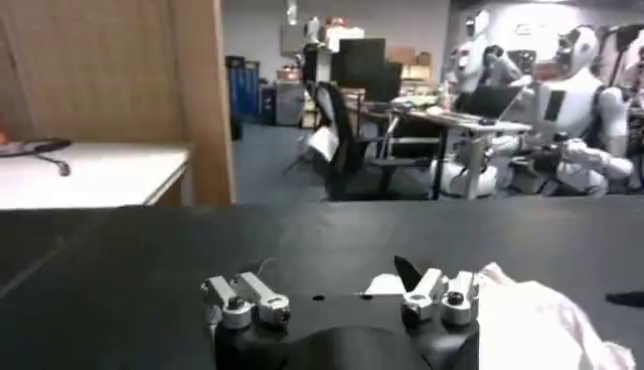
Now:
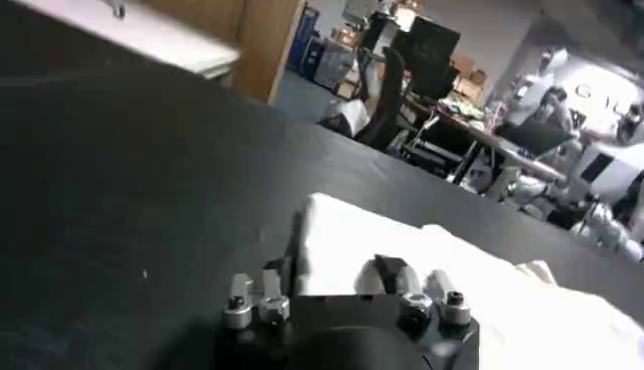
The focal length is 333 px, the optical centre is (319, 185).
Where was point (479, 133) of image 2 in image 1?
[438, 118]
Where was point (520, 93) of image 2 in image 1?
[461, 63]
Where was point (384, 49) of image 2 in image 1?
[320, 83]
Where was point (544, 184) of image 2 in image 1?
[518, 137]
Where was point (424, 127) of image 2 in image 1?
[388, 131]
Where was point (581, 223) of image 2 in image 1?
[562, 163]
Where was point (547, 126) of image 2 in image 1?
[496, 85]
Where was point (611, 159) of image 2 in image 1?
[563, 93]
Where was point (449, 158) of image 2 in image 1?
[427, 143]
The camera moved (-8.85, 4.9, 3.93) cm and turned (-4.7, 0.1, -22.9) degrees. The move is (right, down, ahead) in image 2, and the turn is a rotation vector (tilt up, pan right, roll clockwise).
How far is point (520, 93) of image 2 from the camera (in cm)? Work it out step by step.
Match in image 1: (461, 63)
Lens distortion: small
With the camera's turn undone = (461, 63) rotated by (4.7, -0.1, 22.9) degrees = (507, 99)
Shift in x = 507 - 520 = -13 px
Pixels from centre = 507 - 319 = 188 px
Depth = (focal length * move right - pixels from centre * move ahead) / shift = (333 * (-8.85) - 188 * 3.93) / (-13) = (-2947.05 - 738.84) / (-13) = -3685.89 / (-13) = 283.5 cm
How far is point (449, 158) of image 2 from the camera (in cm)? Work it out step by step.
Match in image 1: (427, 143)
Lens distortion: small
With the camera's turn undone = (427, 143) rotated by (4.7, -0.1, 22.9) degrees = (441, 162)
Shift in x = 441 - 449 = -8 px, too small to triangulate
Depth: about 402.2 cm
